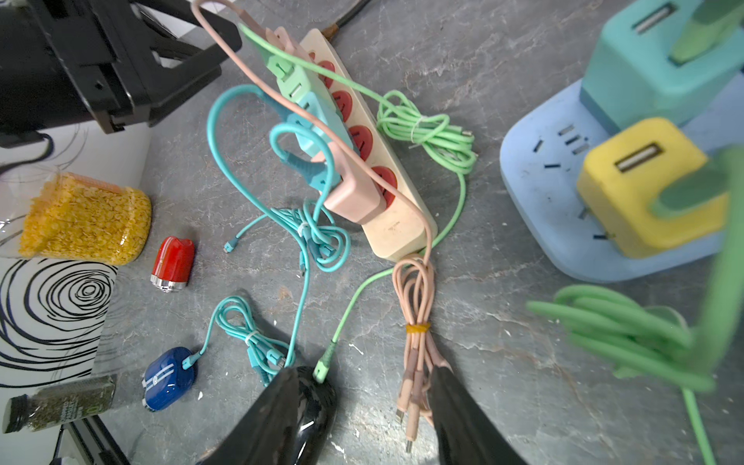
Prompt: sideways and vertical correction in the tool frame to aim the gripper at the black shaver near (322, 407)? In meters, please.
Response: 0.033 meters to the left, then 0.116 meters down

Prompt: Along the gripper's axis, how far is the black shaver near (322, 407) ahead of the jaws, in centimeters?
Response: 6.1 centimeters

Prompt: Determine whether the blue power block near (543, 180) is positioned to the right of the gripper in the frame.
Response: Yep

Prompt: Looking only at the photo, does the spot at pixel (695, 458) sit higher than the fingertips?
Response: Nope

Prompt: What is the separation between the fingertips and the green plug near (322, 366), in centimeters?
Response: 13.2 centimeters

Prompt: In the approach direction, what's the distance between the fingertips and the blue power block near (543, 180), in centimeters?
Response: 7.9 centimeters

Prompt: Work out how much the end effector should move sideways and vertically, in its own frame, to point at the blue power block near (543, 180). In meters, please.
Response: 0.099 meters to the right, then 0.047 meters up

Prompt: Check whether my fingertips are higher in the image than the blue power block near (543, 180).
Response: Nope

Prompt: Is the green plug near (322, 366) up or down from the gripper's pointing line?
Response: Down

